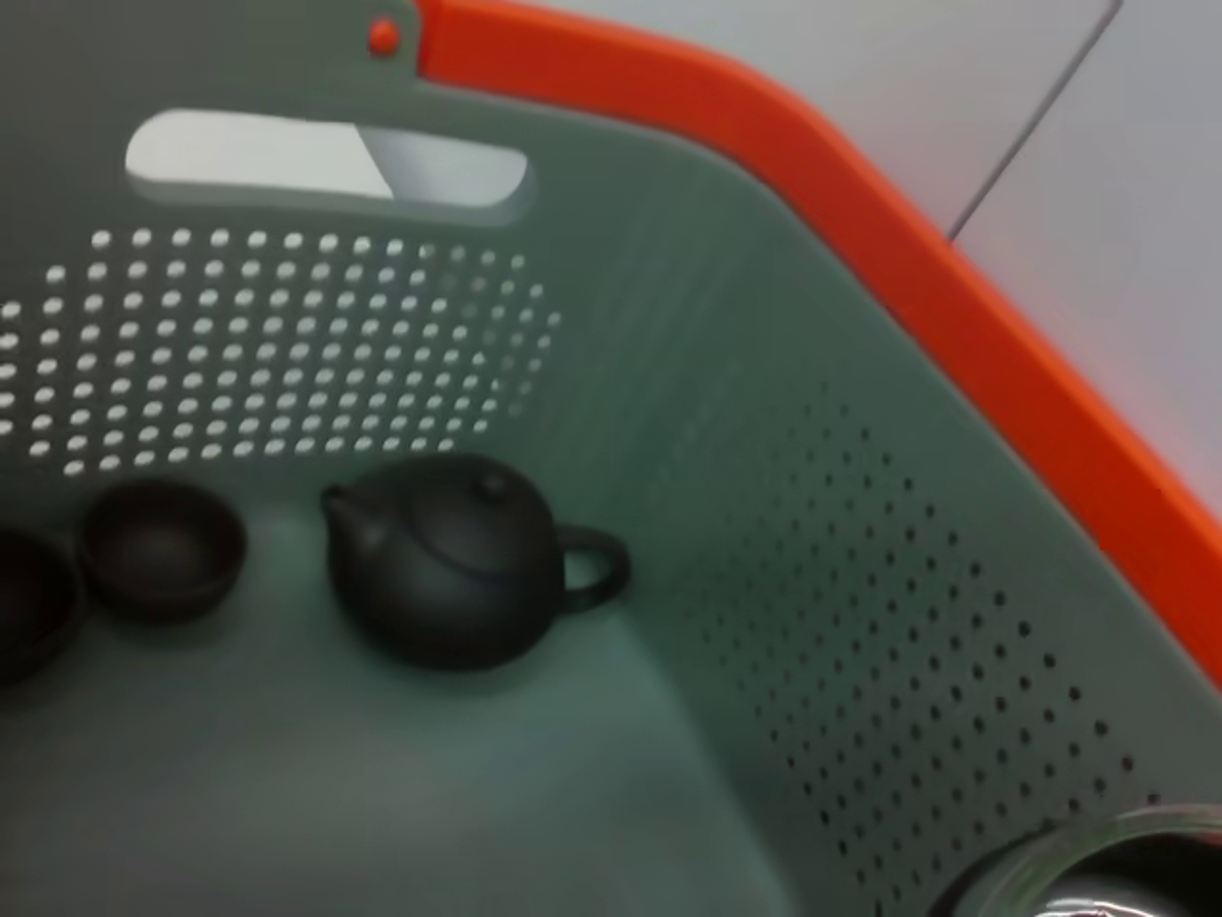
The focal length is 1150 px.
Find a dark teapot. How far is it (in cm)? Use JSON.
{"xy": [447, 549], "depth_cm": 36.2}
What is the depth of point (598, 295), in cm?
37.9
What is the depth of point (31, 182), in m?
0.272
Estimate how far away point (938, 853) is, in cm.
32.9
